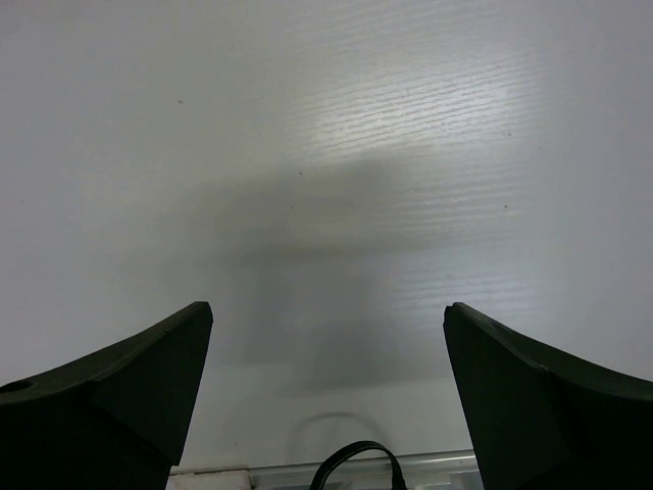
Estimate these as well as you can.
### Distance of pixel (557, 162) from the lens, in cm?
20.9 centimeters

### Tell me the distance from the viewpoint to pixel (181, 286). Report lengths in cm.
24.1 centimeters

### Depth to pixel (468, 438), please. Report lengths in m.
0.248 meters

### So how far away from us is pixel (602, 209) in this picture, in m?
0.212 meters

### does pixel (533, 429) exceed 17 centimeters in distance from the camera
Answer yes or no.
no

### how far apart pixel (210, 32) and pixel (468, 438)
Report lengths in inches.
10.9 inches

